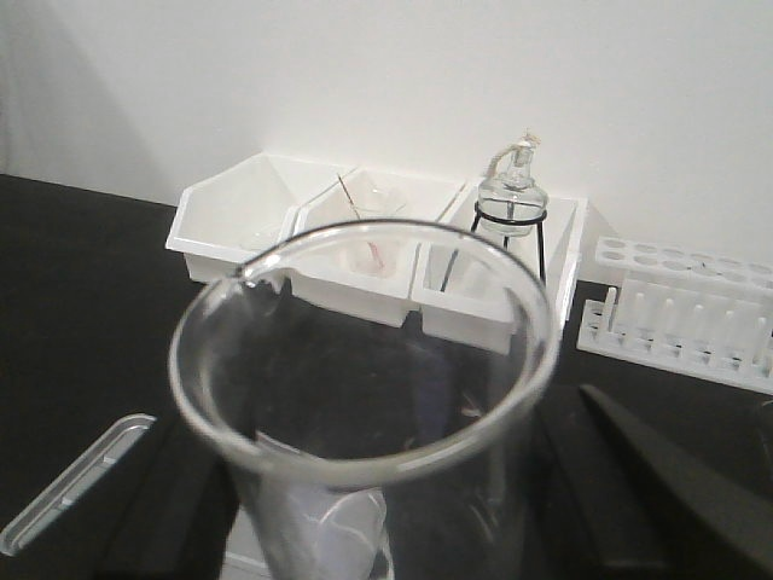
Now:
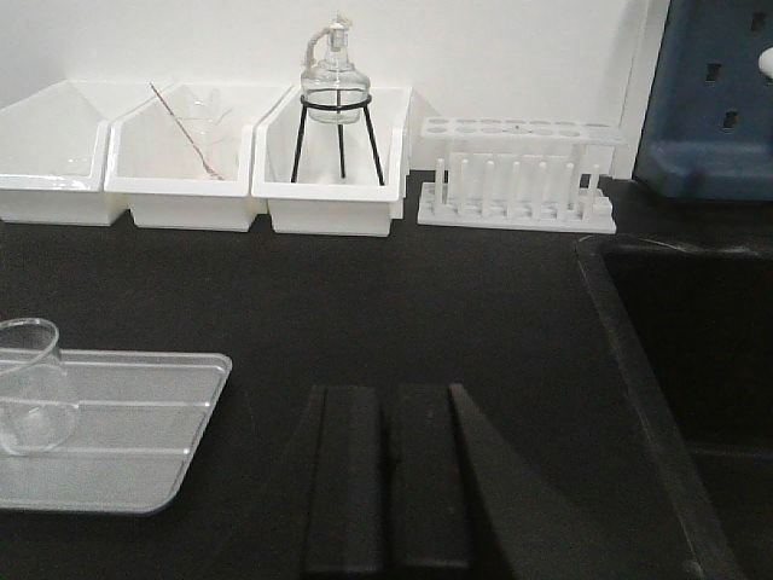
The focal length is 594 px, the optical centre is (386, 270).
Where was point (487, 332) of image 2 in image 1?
hidden
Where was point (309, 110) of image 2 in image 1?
[482, 220]
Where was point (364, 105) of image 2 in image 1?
[538, 222]
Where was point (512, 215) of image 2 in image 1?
[686, 358]
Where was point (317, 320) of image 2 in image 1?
hidden
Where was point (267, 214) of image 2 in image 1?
[418, 312]
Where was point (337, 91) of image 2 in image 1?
[513, 204]
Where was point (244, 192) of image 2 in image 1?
[404, 295]
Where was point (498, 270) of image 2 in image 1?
[664, 424]
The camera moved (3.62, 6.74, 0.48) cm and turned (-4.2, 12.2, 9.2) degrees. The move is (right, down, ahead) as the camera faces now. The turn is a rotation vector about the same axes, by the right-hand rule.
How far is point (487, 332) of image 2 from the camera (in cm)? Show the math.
In image 1: hidden, so can't triangulate
Estimated depth: about 51.2 cm
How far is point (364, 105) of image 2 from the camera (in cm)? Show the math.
In image 1: (538, 222)
Lens distortion: small
Corrected for the turn = (538, 222) rotated by (4.2, -12.2, -9.2) degrees = (397, 167)
Disparity in y = 167 - 105 = 62 px
Pixels from centre = 167 - 270 = -103 px
Depth = (focal length * move down - pixels from centre * move ahead) / disparity = (594 * 6.74 - (-103) * 0.48) / 62 = (4003.56 - (-49.44)) / 62 = 4053 / 62 = 65.4 cm
